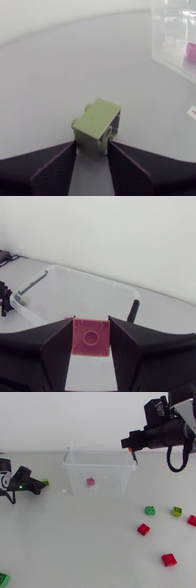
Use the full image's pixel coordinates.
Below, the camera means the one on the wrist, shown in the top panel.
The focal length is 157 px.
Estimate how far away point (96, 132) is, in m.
0.091
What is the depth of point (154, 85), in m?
0.174
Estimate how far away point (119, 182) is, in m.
0.075
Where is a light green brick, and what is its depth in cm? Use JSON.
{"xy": [98, 125], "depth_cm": 9.4}
